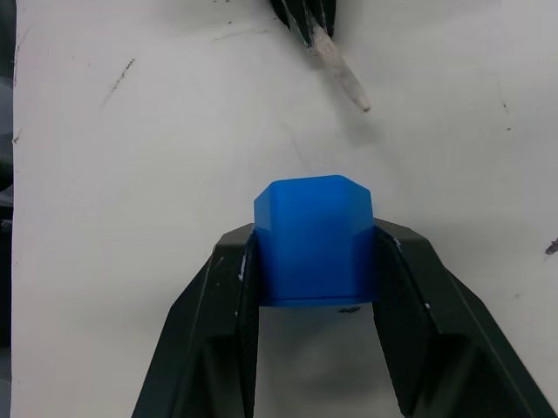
Tell me how wide the blue block is.
(a) 1in
(b) 2in
Answer: a
Work out how far the blue block is from the camera's viewpoint.
(a) 3in
(b) 2in
Answer: a
